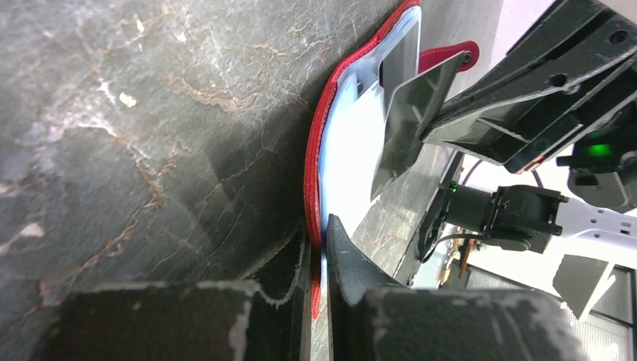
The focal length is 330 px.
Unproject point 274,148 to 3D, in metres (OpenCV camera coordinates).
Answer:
(-0.018, -0.012, 0.119)

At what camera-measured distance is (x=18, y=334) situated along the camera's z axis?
0.213ft

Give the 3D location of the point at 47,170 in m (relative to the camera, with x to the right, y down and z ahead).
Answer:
(-0.053, -0.002, 0.061)

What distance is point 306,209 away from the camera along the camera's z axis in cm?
12.0

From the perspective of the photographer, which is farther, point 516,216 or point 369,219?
point 516,216

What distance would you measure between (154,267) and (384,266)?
262mm

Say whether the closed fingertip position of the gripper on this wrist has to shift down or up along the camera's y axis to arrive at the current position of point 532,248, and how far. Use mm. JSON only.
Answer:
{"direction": "down", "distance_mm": 70}

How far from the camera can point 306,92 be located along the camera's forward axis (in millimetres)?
126

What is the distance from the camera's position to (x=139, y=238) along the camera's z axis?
0.269 feet

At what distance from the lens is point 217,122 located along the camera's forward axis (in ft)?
0.305

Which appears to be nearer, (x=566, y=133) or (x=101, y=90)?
(x=101, y=90)

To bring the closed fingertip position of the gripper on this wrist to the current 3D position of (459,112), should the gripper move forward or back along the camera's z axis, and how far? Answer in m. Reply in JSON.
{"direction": "forward", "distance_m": 0.040}

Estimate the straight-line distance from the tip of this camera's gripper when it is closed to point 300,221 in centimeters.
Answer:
0.9

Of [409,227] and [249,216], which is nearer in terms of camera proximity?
[249,216]

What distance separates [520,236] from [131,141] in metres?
0.469

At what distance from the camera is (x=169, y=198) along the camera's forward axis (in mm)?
86

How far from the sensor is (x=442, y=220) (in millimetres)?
482

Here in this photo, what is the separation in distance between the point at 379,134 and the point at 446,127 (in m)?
0.045

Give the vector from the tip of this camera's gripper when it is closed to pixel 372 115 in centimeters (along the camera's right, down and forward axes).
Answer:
(2.7, -5.2, 1.7)

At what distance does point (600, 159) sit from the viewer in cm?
27.1

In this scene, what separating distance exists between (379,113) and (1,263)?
0.493ft

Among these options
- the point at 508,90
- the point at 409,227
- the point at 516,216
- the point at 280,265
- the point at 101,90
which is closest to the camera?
the point at 101,90

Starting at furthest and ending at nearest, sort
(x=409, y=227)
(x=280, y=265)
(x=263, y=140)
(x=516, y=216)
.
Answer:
1. (x=516, y=216)
2. (x=409, y=227)
3. (x=263, y=140)
4. (x=280, y=265)

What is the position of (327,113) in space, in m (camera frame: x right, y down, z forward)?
(0.001, -0.026, 0.127)

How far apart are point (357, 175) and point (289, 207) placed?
4.8 cm

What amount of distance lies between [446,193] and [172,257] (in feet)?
1.461

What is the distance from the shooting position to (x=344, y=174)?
16.2cm
